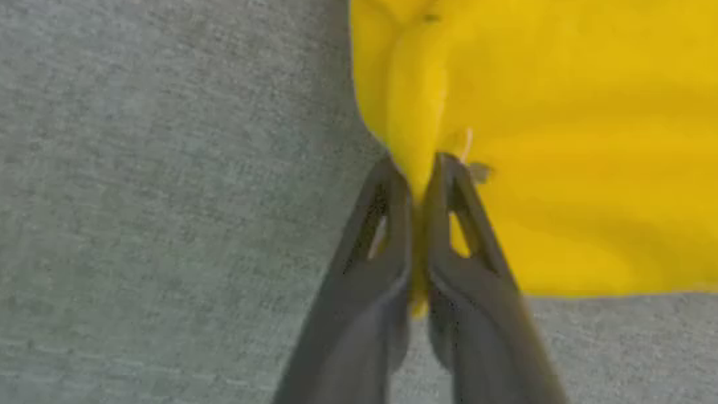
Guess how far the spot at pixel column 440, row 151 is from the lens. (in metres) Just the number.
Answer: 0.101
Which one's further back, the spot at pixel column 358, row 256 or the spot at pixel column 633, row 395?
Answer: spot at pixel column 633, row 395
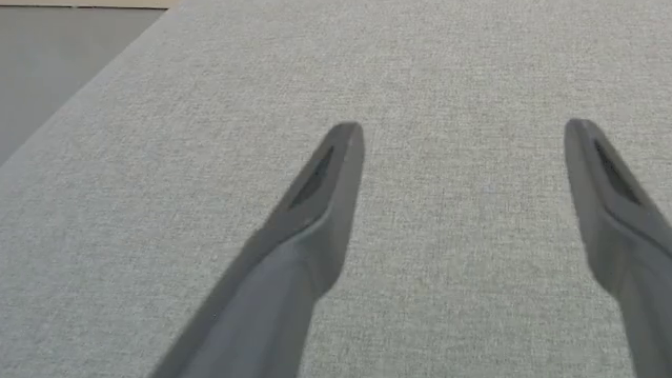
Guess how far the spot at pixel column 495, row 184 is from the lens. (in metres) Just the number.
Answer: 0.225
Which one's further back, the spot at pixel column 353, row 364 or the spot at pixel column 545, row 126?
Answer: spot at pixel column 545, row 126
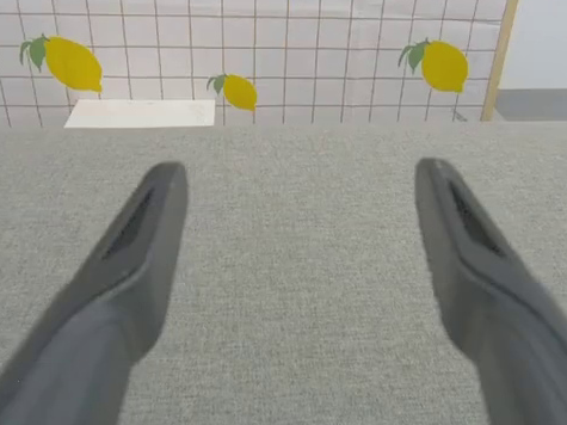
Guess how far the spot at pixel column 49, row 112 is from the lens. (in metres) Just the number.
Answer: 0.899
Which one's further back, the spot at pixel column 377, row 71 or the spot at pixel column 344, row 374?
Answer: spot at pixel column 377, row 71
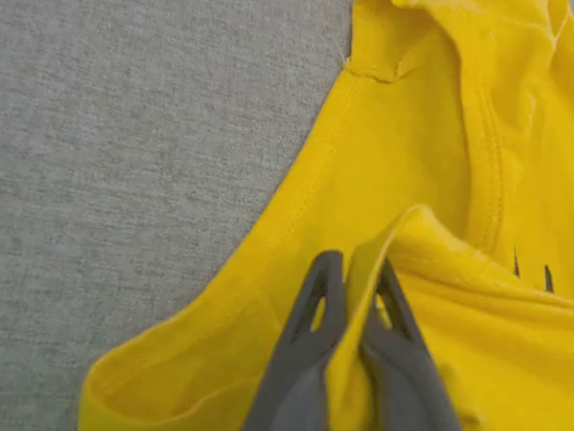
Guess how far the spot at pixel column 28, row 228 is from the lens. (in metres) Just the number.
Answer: 0.127
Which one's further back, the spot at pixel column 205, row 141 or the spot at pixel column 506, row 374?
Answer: spot at pixel column 205, row 141
